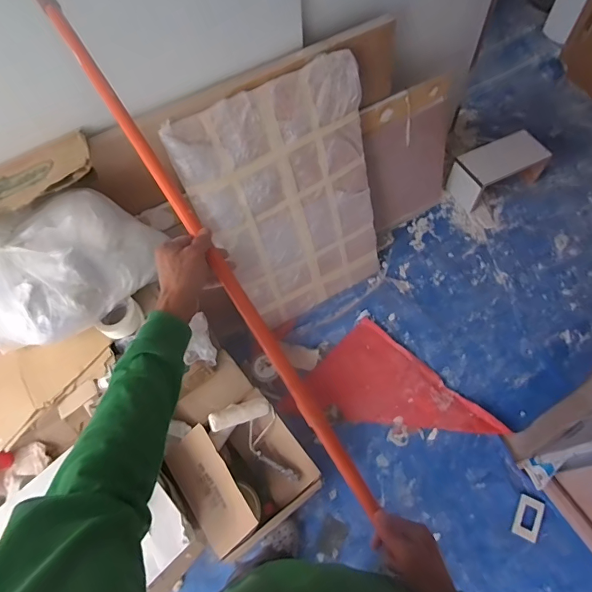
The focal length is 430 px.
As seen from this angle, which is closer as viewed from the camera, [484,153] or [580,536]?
[580,536]

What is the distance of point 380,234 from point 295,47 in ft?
2.716

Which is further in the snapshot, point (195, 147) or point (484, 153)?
point (484, 153)

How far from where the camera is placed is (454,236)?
1.896m

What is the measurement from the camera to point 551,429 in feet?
4.866

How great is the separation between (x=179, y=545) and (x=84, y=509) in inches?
34.46

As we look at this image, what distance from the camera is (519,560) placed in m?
1.336

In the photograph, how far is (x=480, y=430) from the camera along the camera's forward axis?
1.480m

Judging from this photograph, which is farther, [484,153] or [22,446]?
[484,153]

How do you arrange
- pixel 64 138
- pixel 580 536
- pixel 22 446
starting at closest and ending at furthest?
pixel 64 138
pixel 580 536
pixel 22 446

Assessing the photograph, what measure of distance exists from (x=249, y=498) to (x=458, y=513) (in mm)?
708

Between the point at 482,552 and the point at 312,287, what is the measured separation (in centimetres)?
103.9

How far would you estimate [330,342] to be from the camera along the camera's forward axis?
1670mm

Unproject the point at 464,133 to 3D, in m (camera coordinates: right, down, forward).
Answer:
(0.835, -0.804, 2.104)

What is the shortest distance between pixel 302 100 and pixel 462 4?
2.521ft

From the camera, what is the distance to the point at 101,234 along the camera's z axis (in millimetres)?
1012

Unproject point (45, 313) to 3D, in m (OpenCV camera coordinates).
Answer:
(-0.547, 0.039, 0.927)

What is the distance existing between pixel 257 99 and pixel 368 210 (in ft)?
1.988

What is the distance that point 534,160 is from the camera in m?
1.800

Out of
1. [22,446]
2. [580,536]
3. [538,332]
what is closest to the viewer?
[580,536]

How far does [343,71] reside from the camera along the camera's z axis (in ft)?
4.022

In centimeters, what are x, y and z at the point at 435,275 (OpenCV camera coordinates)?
(59.0, -8.7, 180.0)

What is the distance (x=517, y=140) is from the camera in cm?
185.1
